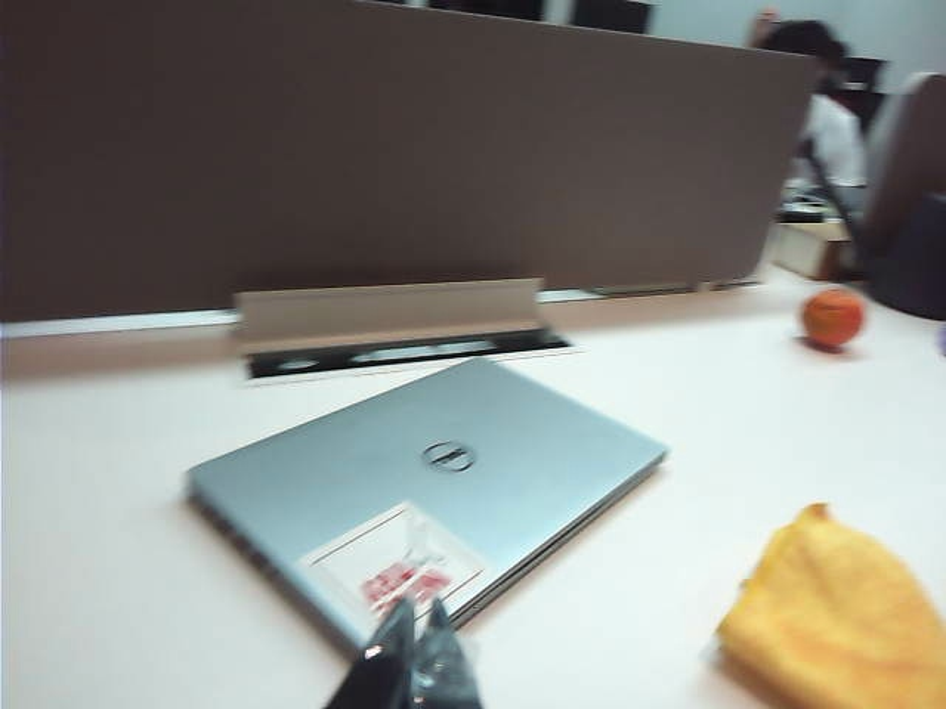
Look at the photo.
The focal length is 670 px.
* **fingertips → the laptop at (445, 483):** 41.4 centimetres.
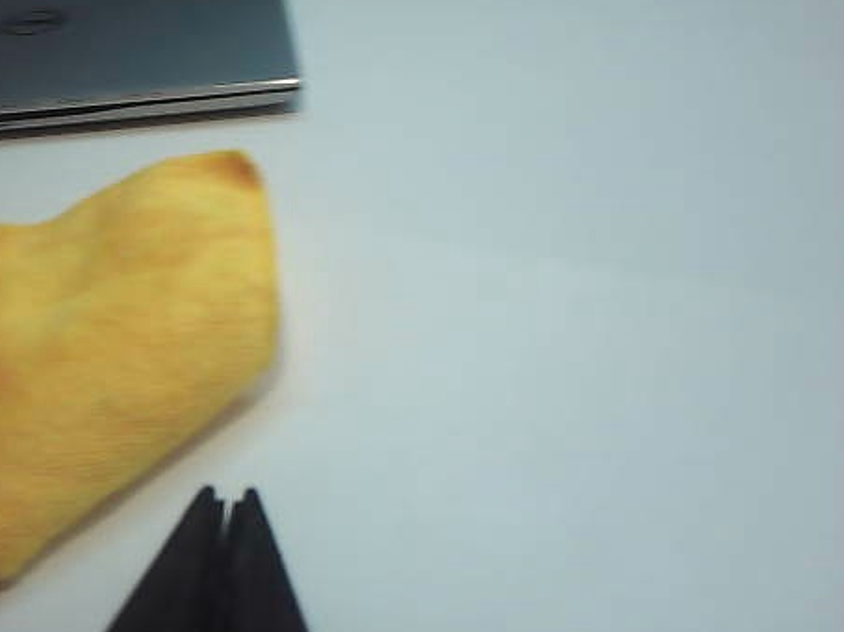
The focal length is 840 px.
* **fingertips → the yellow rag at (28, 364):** 19.0 centimetres.
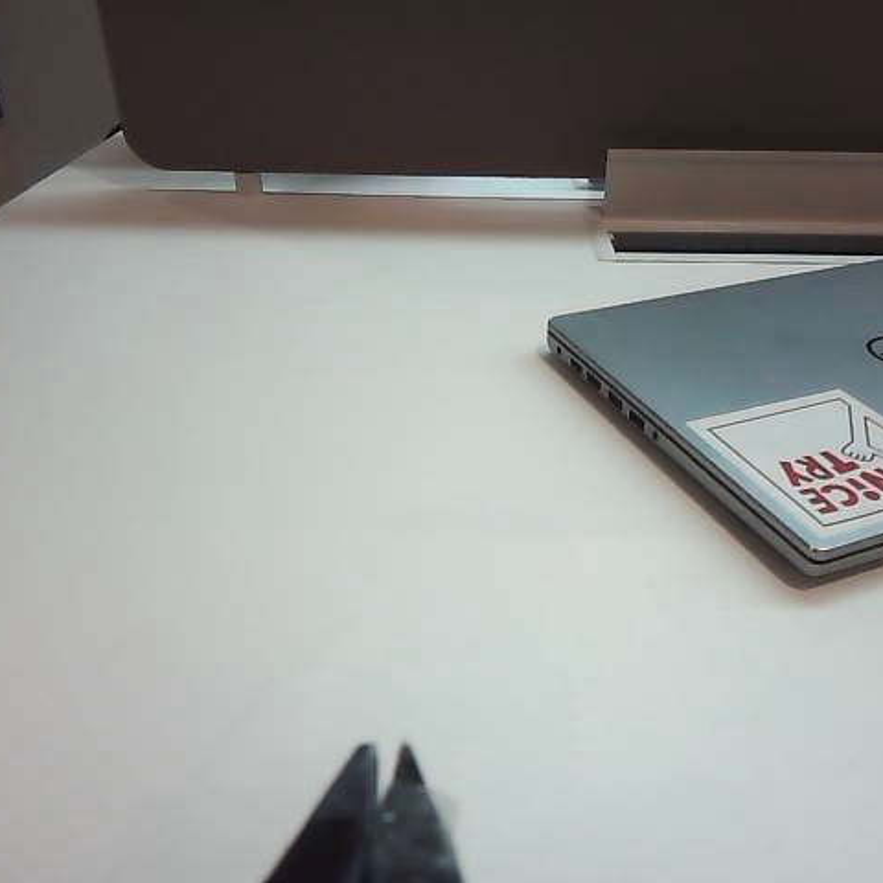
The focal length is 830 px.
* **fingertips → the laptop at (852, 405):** 36.9 centimetres.
